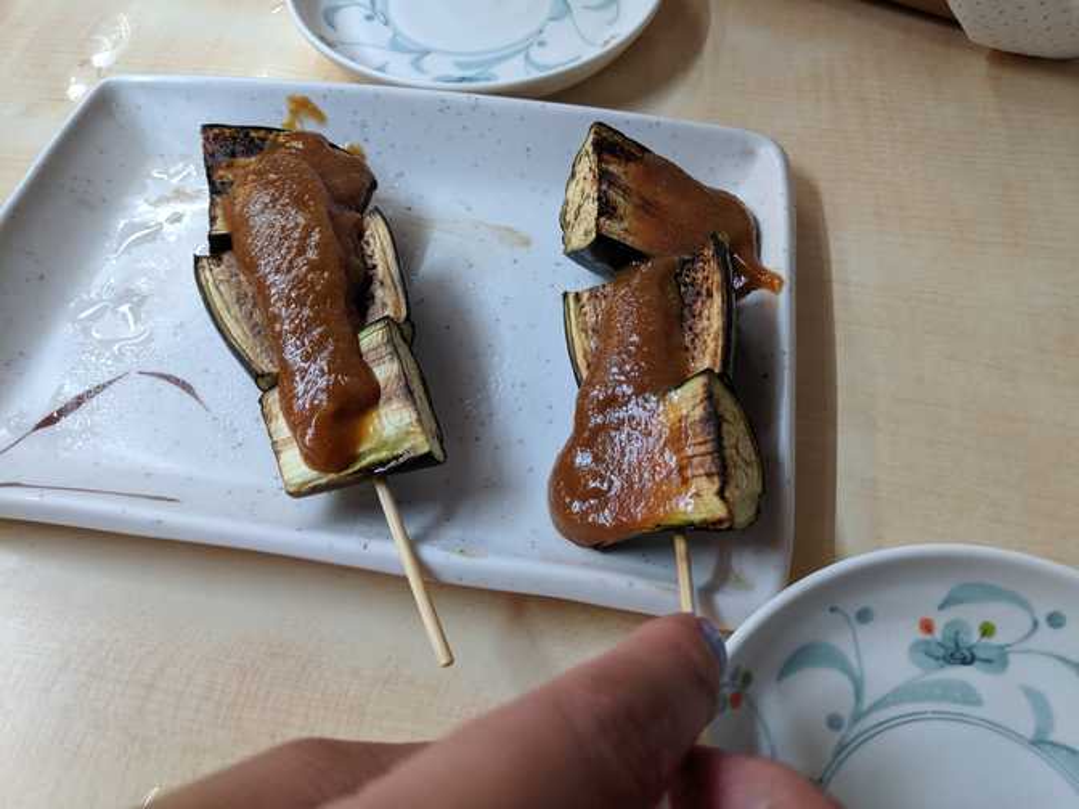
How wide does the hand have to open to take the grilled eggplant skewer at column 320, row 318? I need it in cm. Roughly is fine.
5
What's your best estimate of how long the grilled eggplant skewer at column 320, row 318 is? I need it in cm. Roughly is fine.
15
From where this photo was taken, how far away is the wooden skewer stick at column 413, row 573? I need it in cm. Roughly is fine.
31
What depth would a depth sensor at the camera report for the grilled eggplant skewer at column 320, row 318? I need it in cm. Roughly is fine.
33
